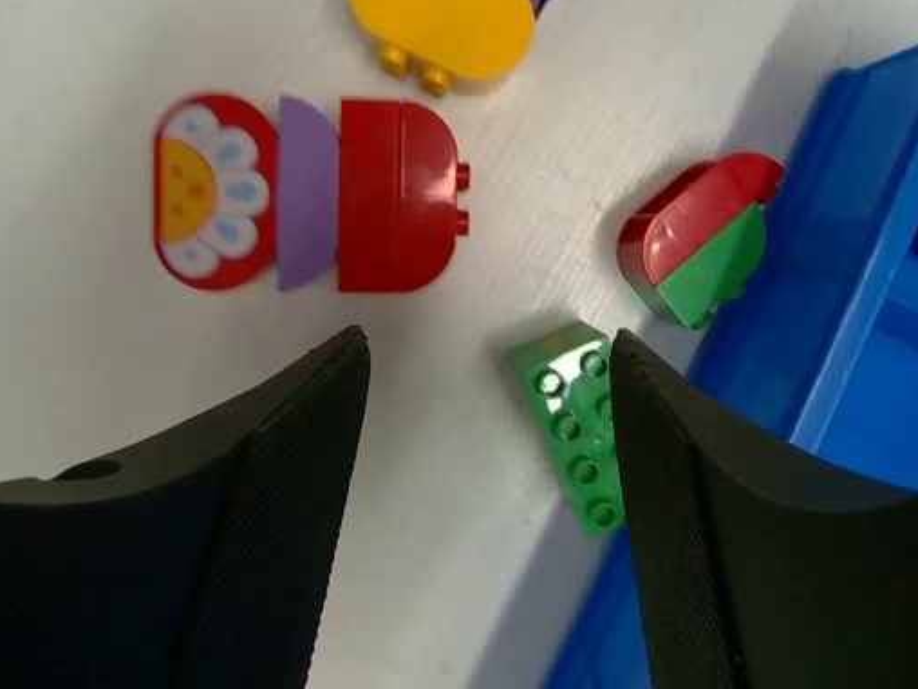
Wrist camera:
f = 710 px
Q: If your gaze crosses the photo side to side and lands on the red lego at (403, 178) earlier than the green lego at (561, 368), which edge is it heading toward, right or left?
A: Right.
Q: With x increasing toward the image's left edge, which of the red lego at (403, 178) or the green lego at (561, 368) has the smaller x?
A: The green lego.
